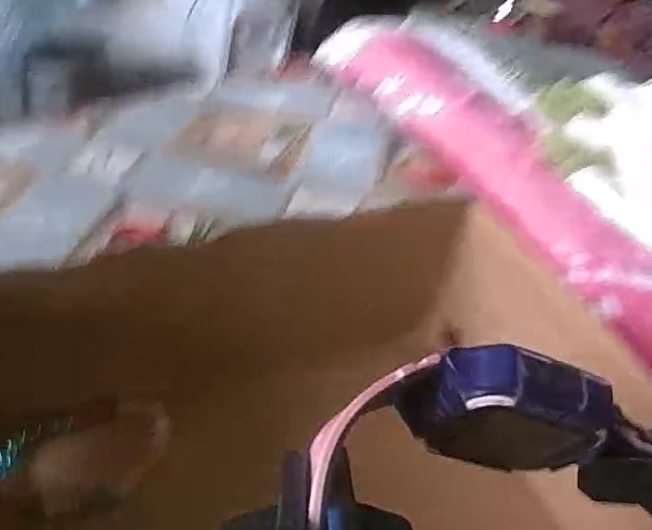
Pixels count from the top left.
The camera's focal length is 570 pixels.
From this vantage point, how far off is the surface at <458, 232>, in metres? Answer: 0.330
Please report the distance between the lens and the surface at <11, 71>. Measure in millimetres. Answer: 1466
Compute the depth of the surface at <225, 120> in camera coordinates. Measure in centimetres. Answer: 60.3
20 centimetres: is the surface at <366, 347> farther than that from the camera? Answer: Yes.
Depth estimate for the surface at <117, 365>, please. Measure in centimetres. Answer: 29.4
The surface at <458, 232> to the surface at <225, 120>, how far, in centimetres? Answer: 35.8
